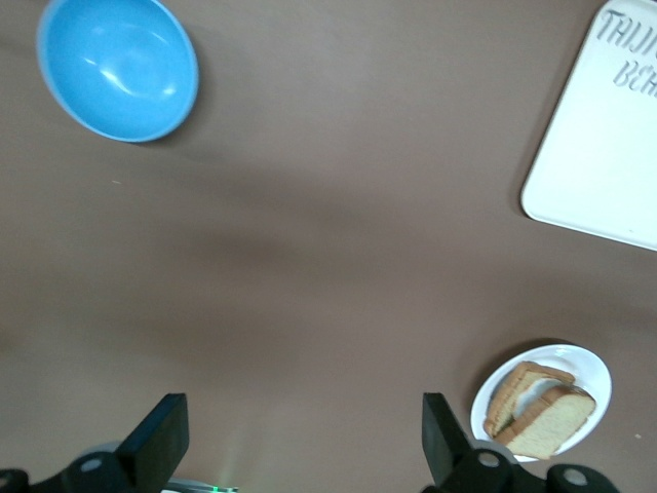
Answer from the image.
Prompt: In which direction and by how much should the end effector translate sideways to align with the blue bowl located at (117, 59)?
Response: left 20.3 centimetres

Prompt: Where is the blue bowl located at (117, 59) vertically relative to where my hand is pointing, in the wrist camera image?
Response: up 23.2 centimetres

Prompt: Forward distance along the gripper's pointing direction, fingertips to the blue bowl located at (117, 59)?
Response: 24.8 centimetres

